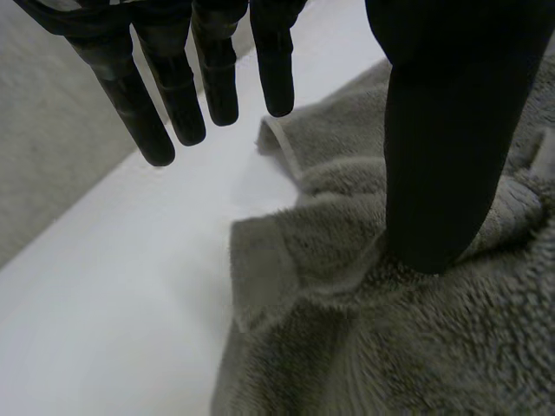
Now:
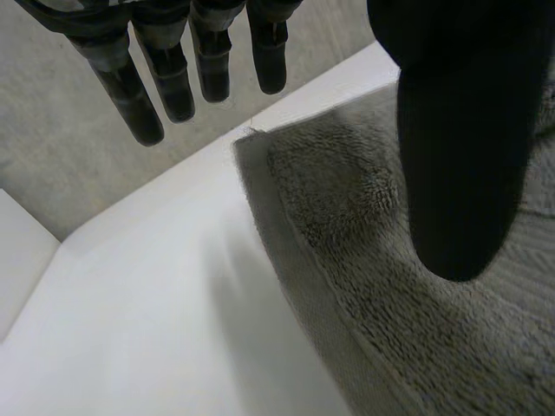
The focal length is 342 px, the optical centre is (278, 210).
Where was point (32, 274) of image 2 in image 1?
out of view
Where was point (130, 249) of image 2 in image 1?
out of view
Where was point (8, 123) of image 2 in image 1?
out of view
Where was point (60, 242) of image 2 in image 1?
out of view
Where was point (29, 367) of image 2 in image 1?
out of view
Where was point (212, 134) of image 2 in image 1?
[58, 210]
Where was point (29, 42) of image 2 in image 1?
out of view
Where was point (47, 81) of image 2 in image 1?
out of view
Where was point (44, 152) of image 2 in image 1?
out of view
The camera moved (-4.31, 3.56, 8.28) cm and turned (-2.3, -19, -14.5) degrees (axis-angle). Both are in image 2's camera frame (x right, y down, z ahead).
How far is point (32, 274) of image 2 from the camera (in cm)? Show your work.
In image 1: out of view, so can't triangulate
Depth by eye ≈ 45.0 cm
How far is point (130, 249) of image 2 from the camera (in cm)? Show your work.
In image 1: out of view, so can't triangulate
Depth by eye ≈ 37.4 cm
